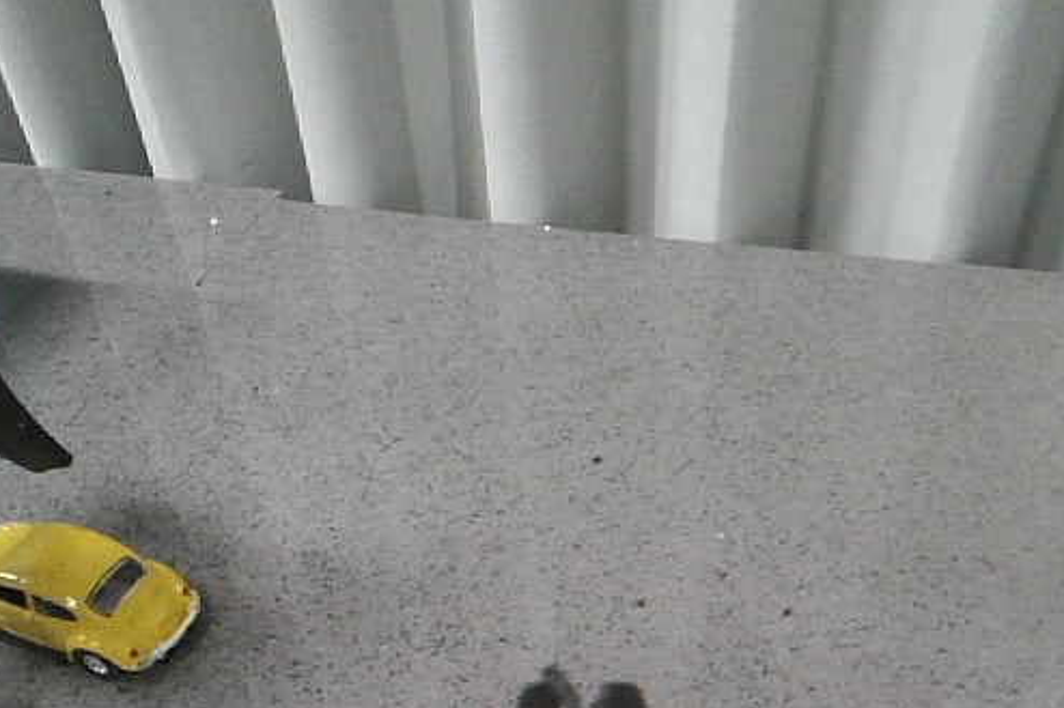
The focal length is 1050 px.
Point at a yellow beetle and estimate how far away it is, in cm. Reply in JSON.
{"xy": [54, 584], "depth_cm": 40.4}
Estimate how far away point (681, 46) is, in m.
0.59
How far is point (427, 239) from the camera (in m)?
0.67
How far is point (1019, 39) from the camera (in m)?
0.55
